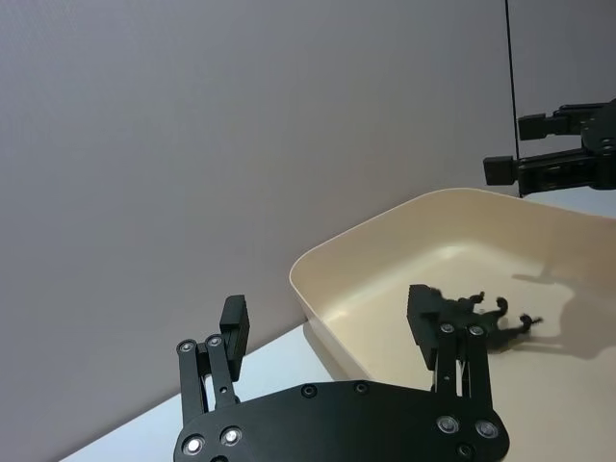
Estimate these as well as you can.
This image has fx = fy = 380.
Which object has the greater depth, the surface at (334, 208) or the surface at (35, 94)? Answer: surface at (334, 208)
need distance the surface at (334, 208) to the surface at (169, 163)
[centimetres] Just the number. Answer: 17.7
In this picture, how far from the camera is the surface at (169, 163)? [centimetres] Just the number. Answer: 32.4
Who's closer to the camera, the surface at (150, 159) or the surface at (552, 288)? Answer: surface at (150, 159)
